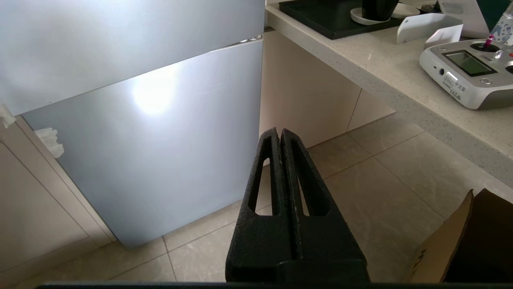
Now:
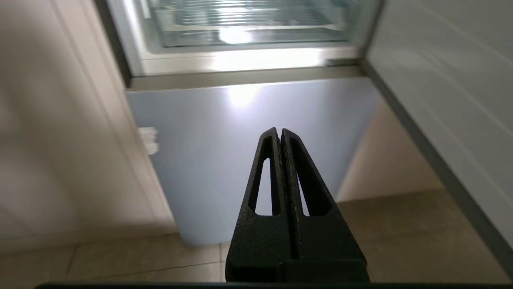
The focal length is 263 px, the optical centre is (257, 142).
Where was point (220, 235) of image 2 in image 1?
[161, 229]
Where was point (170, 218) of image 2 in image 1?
[102, 227]
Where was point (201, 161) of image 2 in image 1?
[115, 155]
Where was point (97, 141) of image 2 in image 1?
out of view
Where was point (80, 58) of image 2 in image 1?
out of view
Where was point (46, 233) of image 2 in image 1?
out of view
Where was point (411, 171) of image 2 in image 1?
[317, 127]
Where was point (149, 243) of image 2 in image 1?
[87, 260]
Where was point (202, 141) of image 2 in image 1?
[110, 134]
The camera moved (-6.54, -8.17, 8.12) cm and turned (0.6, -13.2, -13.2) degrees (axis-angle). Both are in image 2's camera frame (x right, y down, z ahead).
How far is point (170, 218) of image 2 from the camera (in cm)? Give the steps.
Match in image 1: (102, 227)
Lens distortion: small
Corrected for the turn = (102, 227) rotated by (-0.6, 13.2, 13.2) degrees = (161, 194)
Parallax in y = 194 - 218 = -24 px
Pixels from centre = 194 - 142 = 52 px
Depth = (focal length * move down - pixels from centre * move ahead) / parallax = (263 * (-8.17) - 52 * 8.12) / (-24) = (-2148.71 - 422.24) / (-24) = -2570.95 / (-24) = 107.1 cm
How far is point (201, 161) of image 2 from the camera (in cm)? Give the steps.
Match in image 1: (115, 155)
Lens distortion: small
Corrected for the turn = (115, 155) rotated by (-0.6, 13.2, 13.2) degrees = (186, 133)
Parallax in y = 133 - 161 = -28 px
Pixels from centre = 133 - 142 = -9 px
Depth = (focal length * move down - pixels from centre * move ahead) / parallax = (263 * (-8.17) - (-9) * 8.12) / (-28) = (-2148.71 - (-73.08)) / (-28) = -2075.63 / (-28) = 74.1 cm
